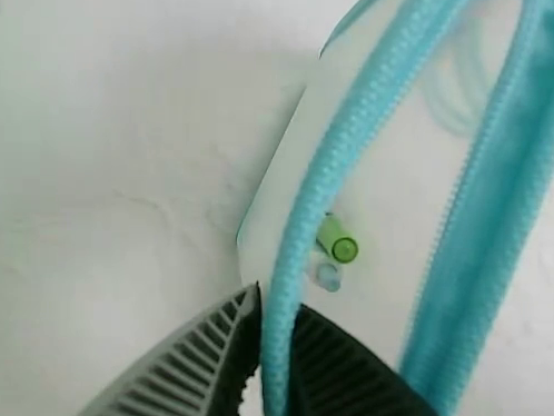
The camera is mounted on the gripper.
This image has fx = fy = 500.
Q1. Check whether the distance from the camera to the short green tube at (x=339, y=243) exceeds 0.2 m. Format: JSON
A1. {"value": true}

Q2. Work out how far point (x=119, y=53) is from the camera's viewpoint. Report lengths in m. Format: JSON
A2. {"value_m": 0.321}

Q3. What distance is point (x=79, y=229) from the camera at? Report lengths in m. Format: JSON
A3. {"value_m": 0.312}

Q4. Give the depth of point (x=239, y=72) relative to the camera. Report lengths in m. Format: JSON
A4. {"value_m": 0.311}

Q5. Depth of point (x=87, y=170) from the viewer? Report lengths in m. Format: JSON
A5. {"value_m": 0.315}

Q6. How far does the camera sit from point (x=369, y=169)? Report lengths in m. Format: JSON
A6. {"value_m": 0.301}

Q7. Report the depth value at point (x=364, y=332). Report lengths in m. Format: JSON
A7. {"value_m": 0.295}

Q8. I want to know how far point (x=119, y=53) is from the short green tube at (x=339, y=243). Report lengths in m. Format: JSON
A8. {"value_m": 0.184}

